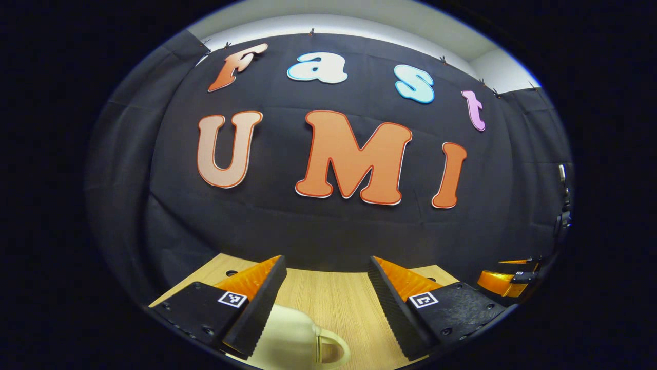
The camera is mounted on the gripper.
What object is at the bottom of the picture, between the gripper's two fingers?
A pale cup with a handle
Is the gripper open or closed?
The gripper is open.
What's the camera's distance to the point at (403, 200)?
20.6 inches.
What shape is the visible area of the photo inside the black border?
The visible area is roughly oval.
